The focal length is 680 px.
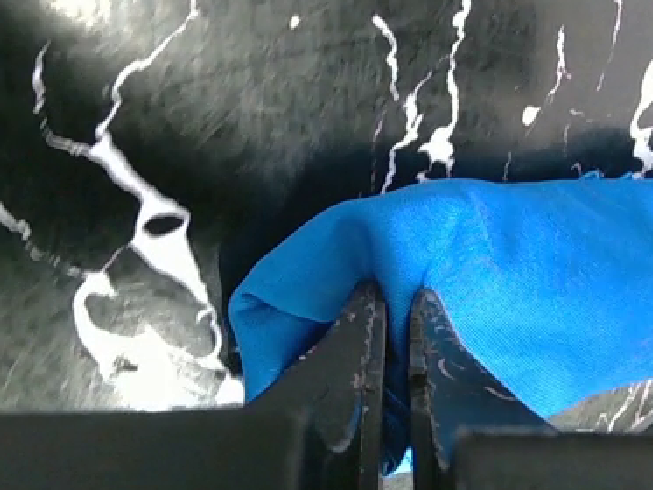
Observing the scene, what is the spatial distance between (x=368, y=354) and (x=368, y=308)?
0.82 inches

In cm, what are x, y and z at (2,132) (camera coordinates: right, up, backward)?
(-4.8, 1.7, -10.6)

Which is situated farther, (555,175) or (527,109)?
(555,175)

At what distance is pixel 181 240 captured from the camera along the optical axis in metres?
0.132

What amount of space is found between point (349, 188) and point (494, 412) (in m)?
0.078

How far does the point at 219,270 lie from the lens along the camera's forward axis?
0.141 metres

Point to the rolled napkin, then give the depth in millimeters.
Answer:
(585, 293), 166 millimeters

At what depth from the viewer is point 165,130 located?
0.394ft

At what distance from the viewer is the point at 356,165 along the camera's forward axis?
0.147m

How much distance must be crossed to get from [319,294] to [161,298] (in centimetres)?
3.0

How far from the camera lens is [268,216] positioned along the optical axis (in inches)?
5.55

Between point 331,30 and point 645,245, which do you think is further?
point 645,245

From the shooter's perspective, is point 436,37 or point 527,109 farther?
point 527,109

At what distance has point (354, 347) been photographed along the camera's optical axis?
0.105m

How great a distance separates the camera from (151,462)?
3.5cm

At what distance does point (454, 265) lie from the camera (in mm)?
146

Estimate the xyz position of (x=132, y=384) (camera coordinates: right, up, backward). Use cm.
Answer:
(-3.8, -2.7, -14.2)

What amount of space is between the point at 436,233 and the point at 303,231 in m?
0.028
